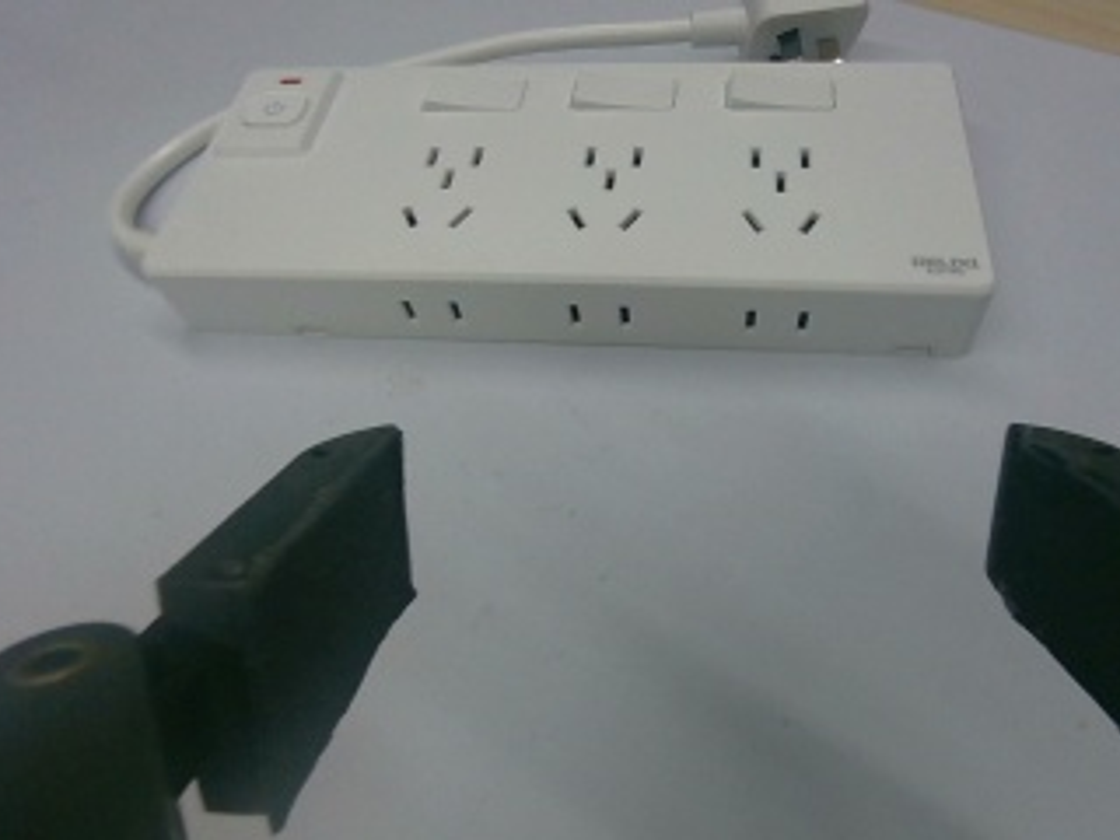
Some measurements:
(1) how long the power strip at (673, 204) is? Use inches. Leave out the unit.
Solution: 8.3
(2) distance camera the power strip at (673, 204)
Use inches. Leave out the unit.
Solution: 7.5
